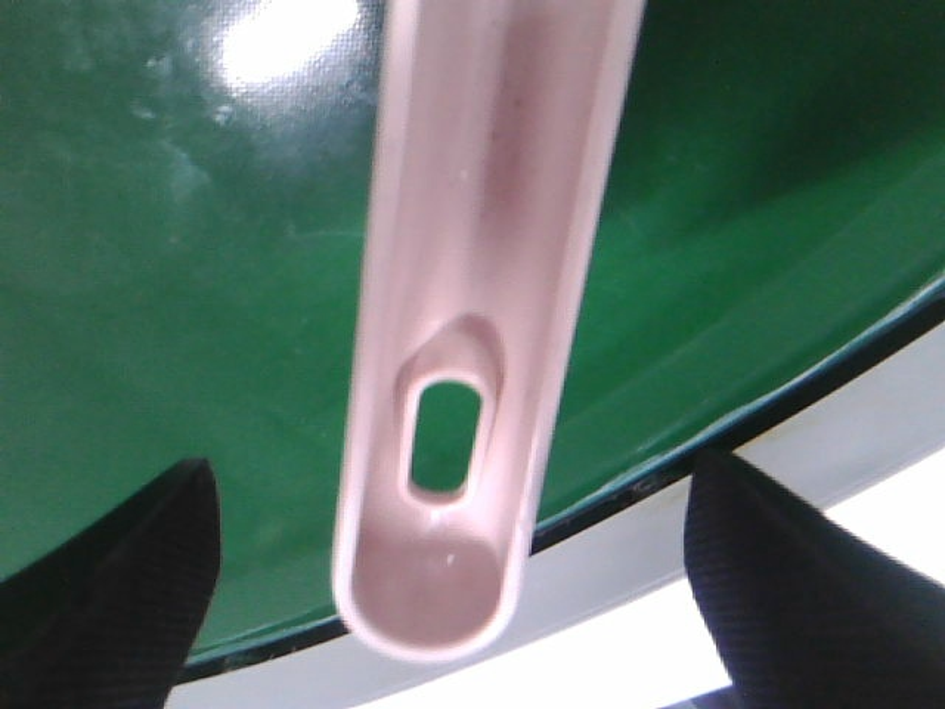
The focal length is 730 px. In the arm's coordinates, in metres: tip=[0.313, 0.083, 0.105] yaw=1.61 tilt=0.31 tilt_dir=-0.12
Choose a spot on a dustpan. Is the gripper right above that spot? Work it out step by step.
Dustpan: at (473, 222)
Where the gripper would land: (456, 479)
Offset right in the image ≈ 0.001 m
Offset up in the image ≈ 0.028 m
Image right, in the arm's axes = (cos(yaw), sin(yaw)) = (cos(1.61), sin(1.61)) = (-0.039, 0.999)
Image up, in the arm's axes = (-sin(yaw), cos(yaw)) = (-0.999, -0.039)
Move = offset right × image right + offset up × image up = 0.001 × (-0.039, 0.999) + 0.028 × (-0.999, -0.039) = (-0.028, 0.000) m
Goal = tip + move = (0.313, 0.083) + (-0.028, 0.000) = (0.285, 0.083) m
Length of the move = √((-0.028)² + 0.000²) = 0.028 m
Lined up (within 0.02 m)? 0.028 ≥ 0.02, so no
